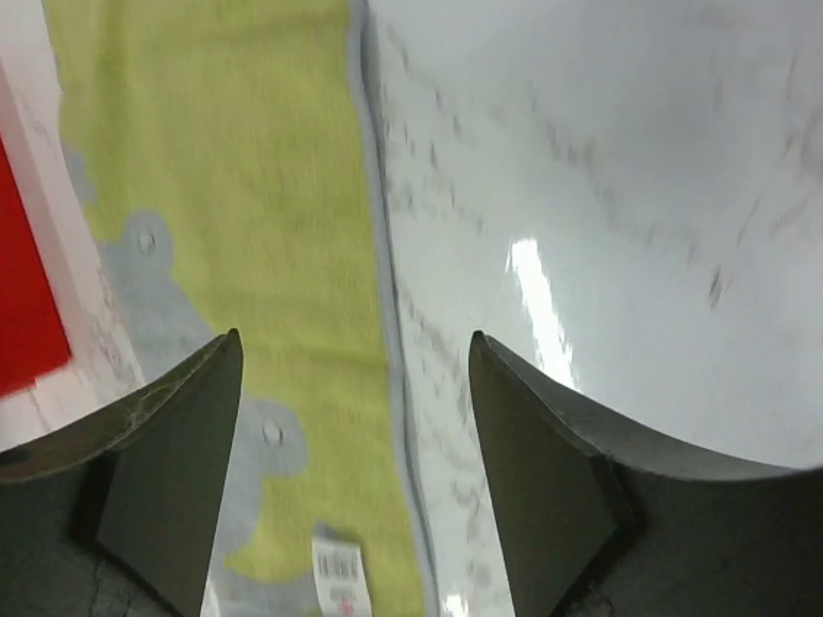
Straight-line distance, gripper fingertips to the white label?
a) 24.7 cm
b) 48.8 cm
a) 24.7 cm

